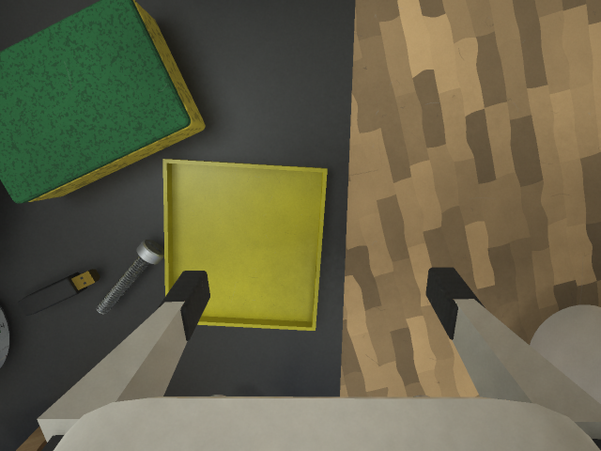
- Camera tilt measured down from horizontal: 79°
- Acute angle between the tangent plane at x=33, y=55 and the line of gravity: 90°
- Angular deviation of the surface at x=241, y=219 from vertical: 90°
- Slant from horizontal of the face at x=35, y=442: 90°
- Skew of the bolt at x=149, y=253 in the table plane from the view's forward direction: 44°
